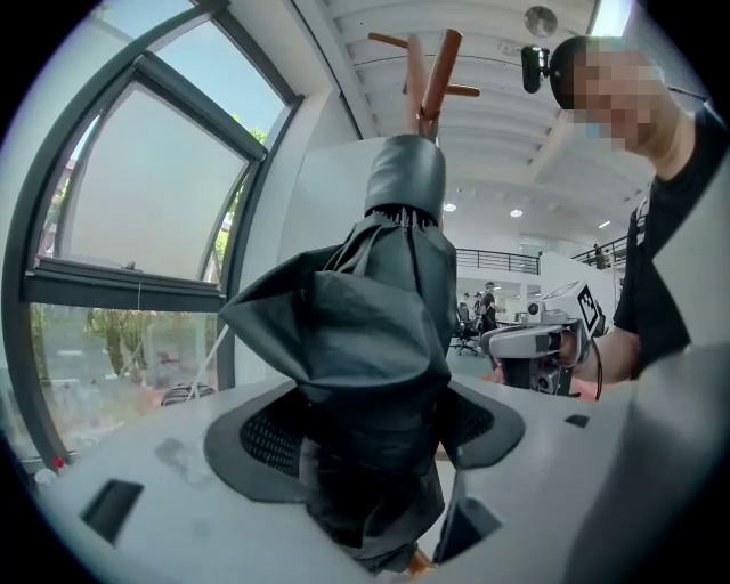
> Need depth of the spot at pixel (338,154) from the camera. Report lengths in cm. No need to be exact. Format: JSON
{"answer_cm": 66}
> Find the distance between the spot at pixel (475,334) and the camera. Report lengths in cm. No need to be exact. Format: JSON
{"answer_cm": 353}
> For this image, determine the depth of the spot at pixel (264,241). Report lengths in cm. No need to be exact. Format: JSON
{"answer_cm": 72}
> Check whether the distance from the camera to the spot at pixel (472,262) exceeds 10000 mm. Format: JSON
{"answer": false}
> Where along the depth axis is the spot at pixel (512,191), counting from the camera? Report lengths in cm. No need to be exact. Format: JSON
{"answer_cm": 167}
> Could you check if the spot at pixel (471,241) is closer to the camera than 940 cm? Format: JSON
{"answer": true}
